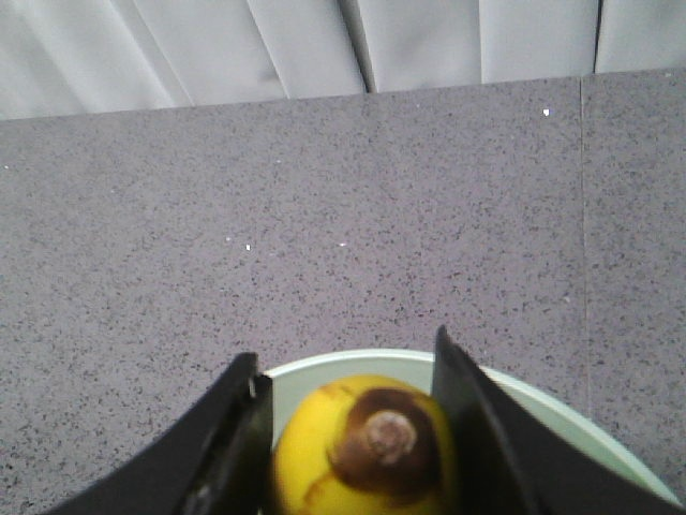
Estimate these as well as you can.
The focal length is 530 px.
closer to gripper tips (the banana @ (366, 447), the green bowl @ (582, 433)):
banana
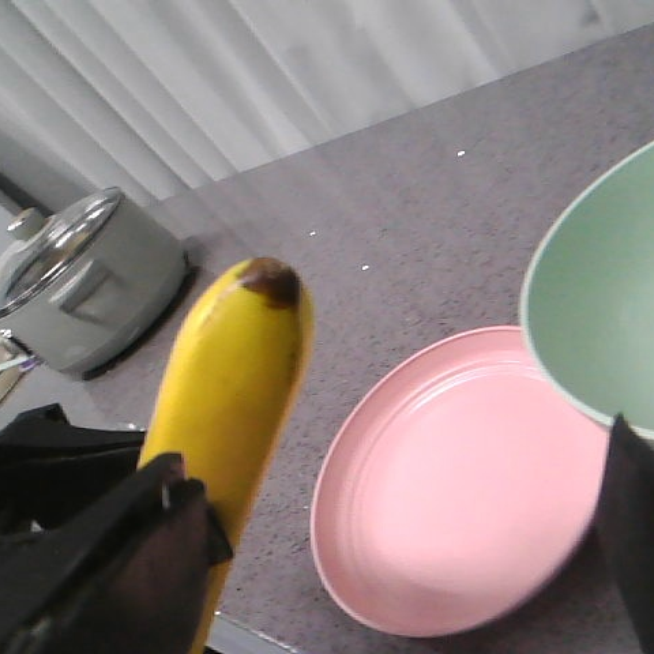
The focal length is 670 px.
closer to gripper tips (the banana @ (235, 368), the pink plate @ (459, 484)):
banana
